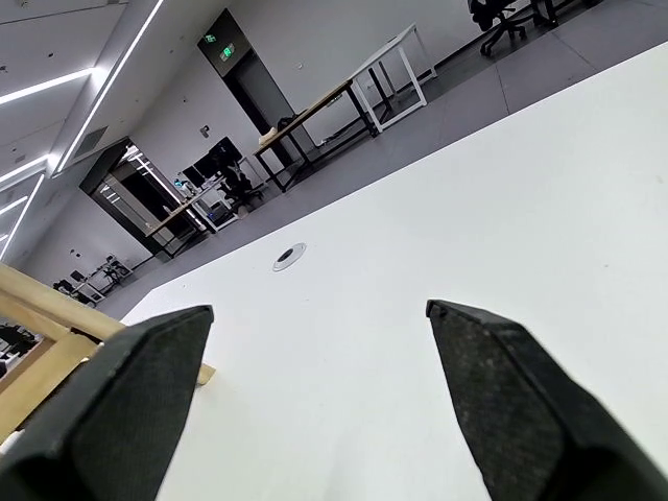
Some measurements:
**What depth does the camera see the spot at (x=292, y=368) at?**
Approximately 25.0 centimeters

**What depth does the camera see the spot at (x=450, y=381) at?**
Approximately 9.1 centimeters

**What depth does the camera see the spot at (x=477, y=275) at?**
Approximately 21.1 centimeters

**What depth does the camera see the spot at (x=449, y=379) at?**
Approximately 9.2 centimeters

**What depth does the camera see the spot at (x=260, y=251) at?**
Approximately 53.4 centimeters

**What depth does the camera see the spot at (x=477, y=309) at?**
Approximately 8.3 centimeters

